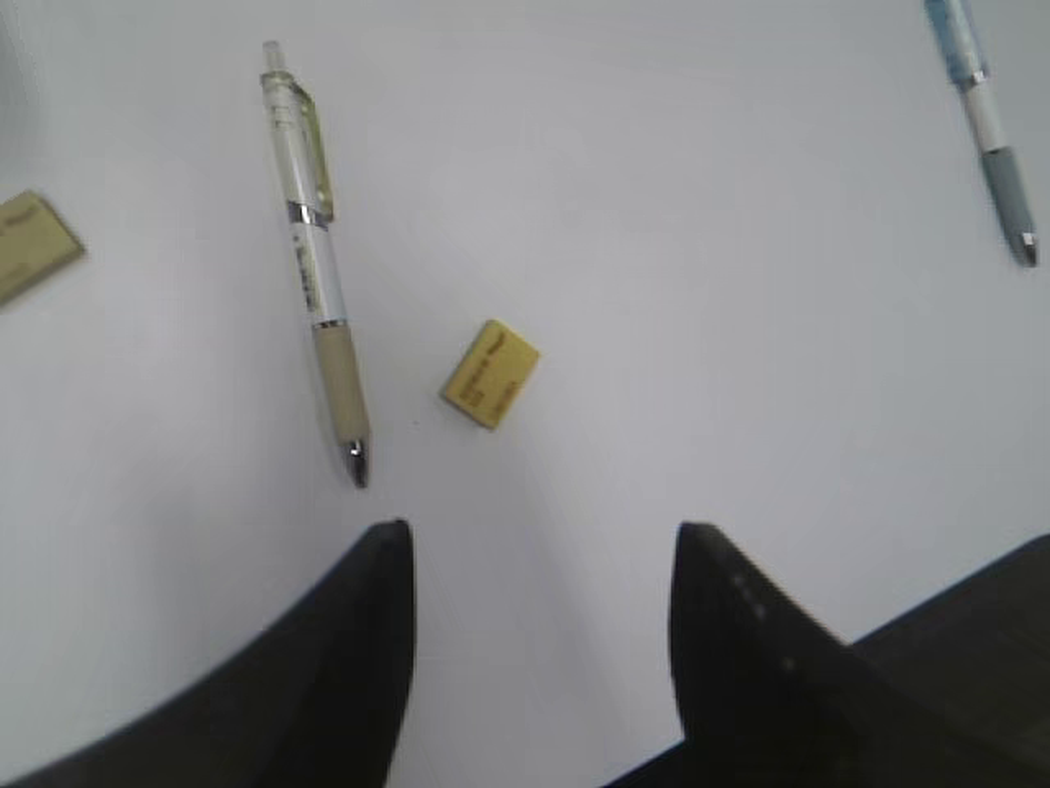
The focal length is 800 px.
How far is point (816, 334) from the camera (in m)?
0.33
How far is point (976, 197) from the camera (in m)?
0.36
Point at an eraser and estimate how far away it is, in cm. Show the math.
Position in the image: (489, 371)
Endpoints: (466, 414), (517, 334)
Size in the image = √((517 − 466)² + (414 − 334)²) = 95 px
True size ≈ 3.2 cm
Depth = focal length × true size ÷ size in the image = 800 × 3.2 ÷ 95 = 26.9 cm
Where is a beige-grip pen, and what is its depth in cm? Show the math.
Position in the image: (315, 271)
Endpoints: (278, 42), (364, 485)
Size in the image = √((364 − 278)² + (485 − 42)²) = 451 px
True size ≈ 14.6 cm
Depth = focal length × true size ÷ size in the image = 800 × 14.6 ÷ 451 = 25.9 cm
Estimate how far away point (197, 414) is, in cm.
25.2
